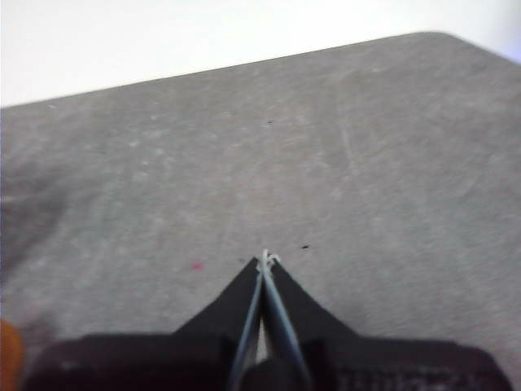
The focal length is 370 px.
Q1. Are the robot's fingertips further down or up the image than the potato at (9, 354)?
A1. In the image, the robot's fingertips appear further up.

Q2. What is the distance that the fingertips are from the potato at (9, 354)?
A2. My estimate: 205 millimeters.

